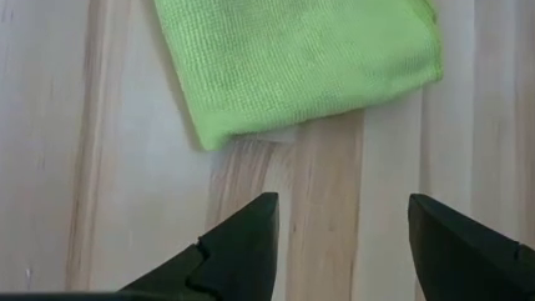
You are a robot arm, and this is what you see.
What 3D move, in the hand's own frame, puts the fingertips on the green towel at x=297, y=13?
left 0.6 inches, up 1.8 inches and forward 4.9 inches
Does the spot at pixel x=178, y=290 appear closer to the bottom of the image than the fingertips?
yes
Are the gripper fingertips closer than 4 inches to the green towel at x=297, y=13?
no
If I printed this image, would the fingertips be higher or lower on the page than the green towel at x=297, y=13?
lower
